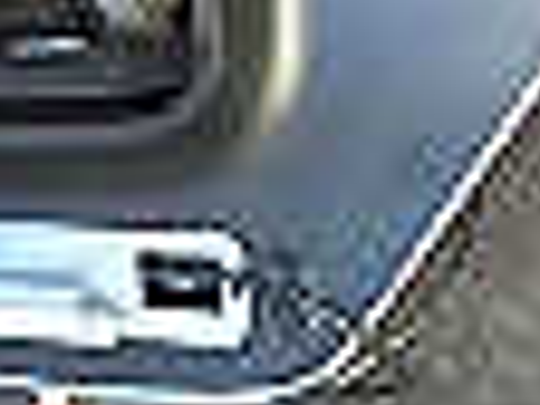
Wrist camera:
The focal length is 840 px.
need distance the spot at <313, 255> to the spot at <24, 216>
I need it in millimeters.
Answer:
Roughly 145 mm.
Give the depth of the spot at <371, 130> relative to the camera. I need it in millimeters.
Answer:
Roughly 393 mm.
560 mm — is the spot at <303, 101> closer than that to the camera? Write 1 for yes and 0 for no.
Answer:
1
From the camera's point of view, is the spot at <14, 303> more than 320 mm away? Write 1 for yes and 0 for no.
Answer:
1
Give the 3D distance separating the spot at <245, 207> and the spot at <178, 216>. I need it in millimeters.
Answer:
Roughly 33 mm.
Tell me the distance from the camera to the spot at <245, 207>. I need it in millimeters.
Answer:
Roughly 407 mm.
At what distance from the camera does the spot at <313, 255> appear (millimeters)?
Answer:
Roughly 407 mm.
